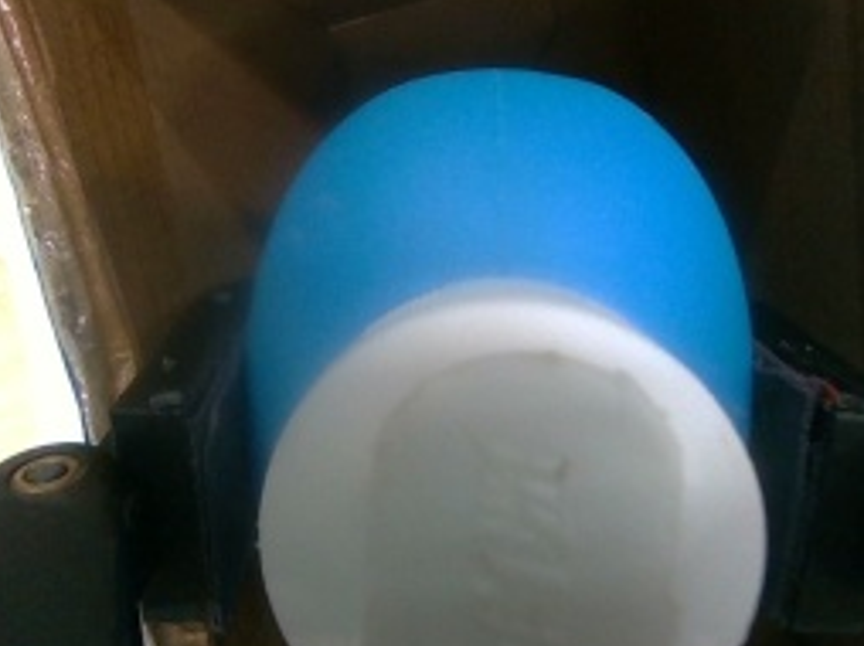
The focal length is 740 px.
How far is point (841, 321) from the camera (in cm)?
9.0
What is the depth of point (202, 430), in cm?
7.1
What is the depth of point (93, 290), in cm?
6.9
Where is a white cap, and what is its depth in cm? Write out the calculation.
Pixel: (515, 545)
Edge pixels: (267, 486), (756, 486)
Apparent size = 756 - 267 = 489 px
True size: about 4.0 cm
Depth = focal length * true size / apparent size = 740 * 4.0 / 489 = 6.1 cm
